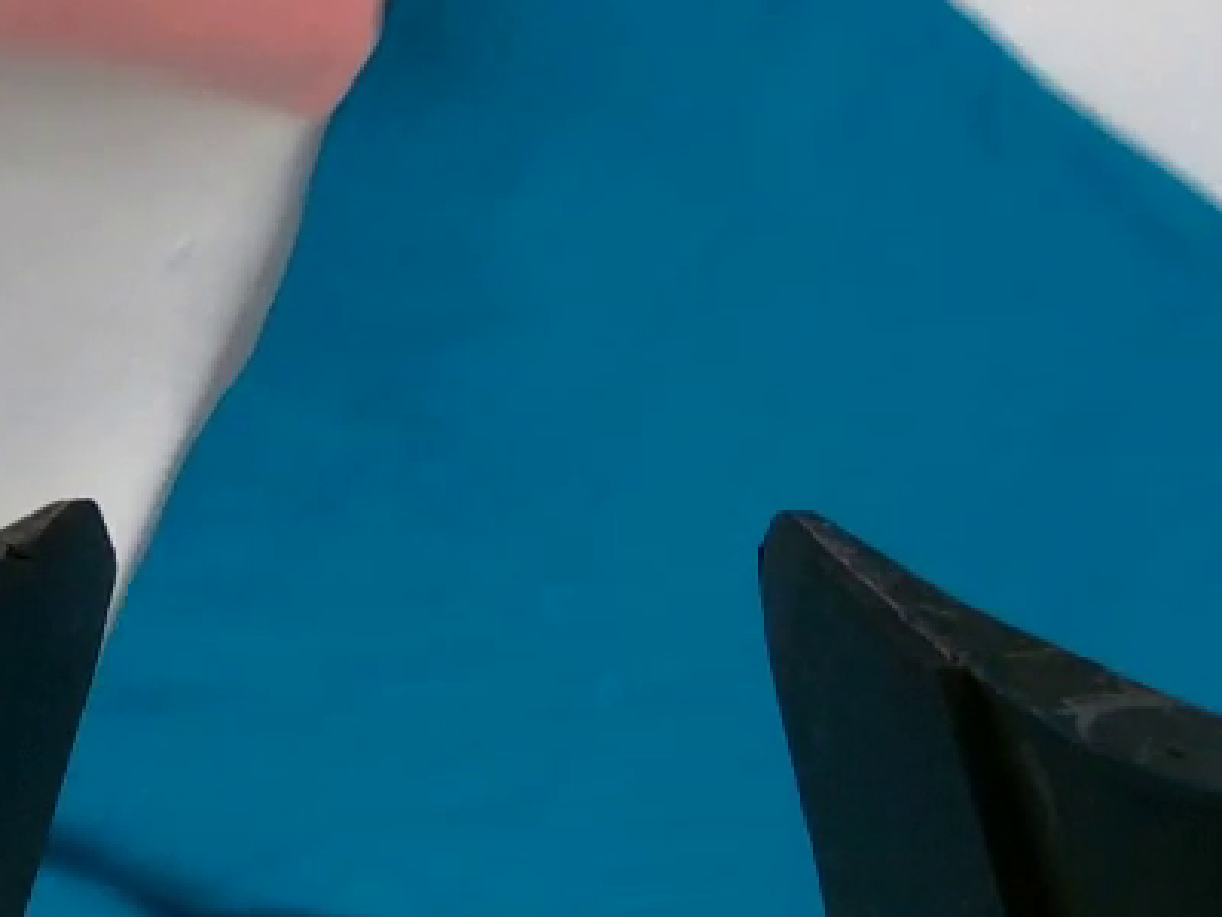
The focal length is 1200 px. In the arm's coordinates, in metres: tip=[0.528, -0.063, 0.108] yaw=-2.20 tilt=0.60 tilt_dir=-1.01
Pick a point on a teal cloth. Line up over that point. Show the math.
Teal cloth: pixel (701, 233)
Going straight down, the gripper lands at: (338, 343)
Offset right in the image ≈ 0.070 m
Offset up in the image ≈ 0.019 m
Image right, in the arm's axes = (cos(yaw), sin(yaw)) = (cos(-2.20), sin(-2.20)) = (-0.589, -0.808)
Image up, in the arm's axes = (-sin(yaw), cos(yaw)) = (0.808, -0.589)
Move = offset right · image right + offset up · image up = 0.070 · (-0.589, -0.808) + 0.019 · (0.808, -0.589) = (-0.026, -0.068) m
Goal = tip + move = (0.528, -0.063) + (-0.026, -0.068) = (0.502, -0.131) m
Length of the move = √((-0.026)² + (-0.068)²) = 0.073 m
Lined up before the move (within 0.02 m)? 0.073 ≥ 0.02, so no
